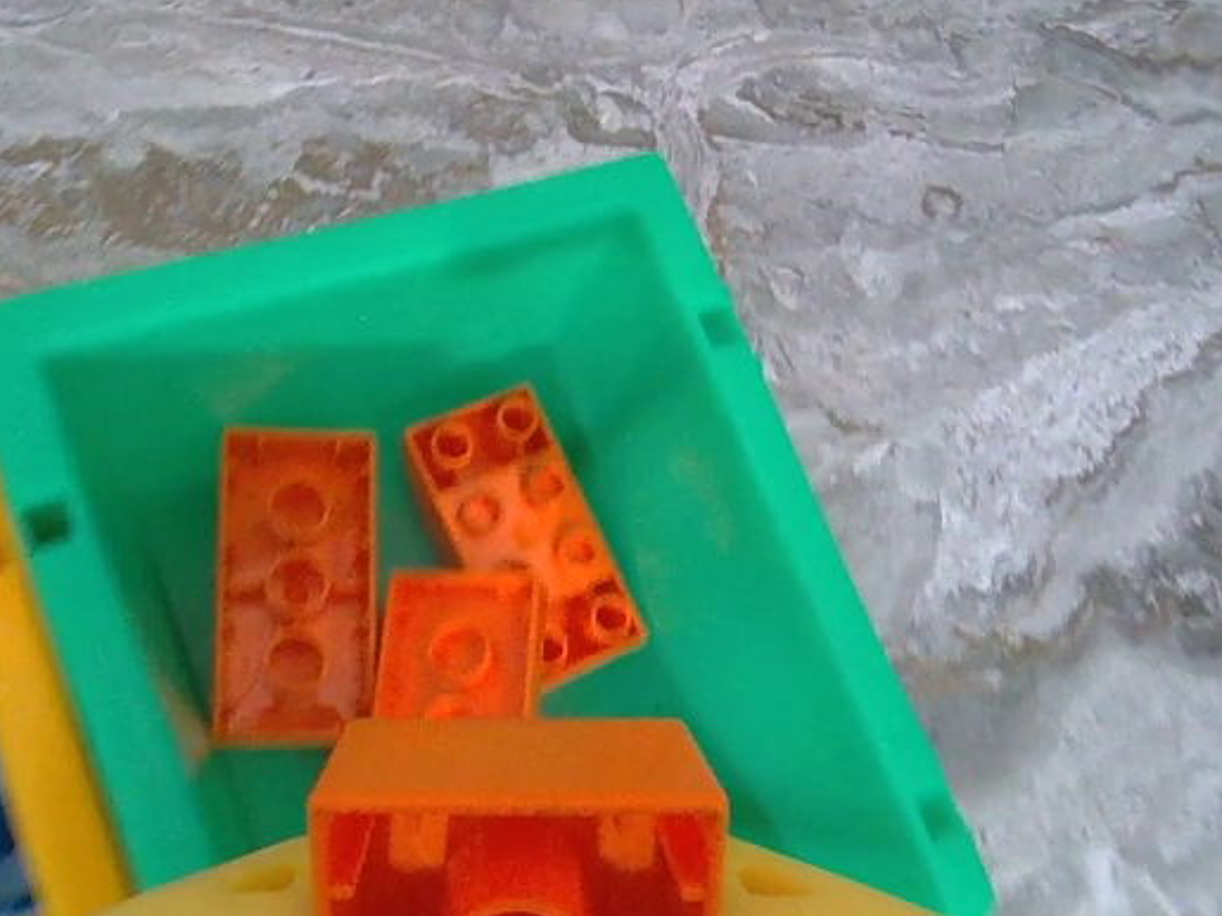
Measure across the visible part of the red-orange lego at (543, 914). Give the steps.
True size ~ 3.0 cm
Endpoints: (319, 914), (717, 914)
Size in the image = 717 - 319 = 398 px
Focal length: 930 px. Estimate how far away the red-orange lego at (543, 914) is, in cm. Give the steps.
Distance = focal length * true size / size in the image = 930 * 3.0 / 398 = 7.0 cm
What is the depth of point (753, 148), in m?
0.266
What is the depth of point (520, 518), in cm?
20.4
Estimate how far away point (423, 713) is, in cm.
18.0
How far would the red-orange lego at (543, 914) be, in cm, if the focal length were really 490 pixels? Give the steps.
Distance = focal length * true size / size in the image = 490 * 3.0 / 398 = 3.7 cm
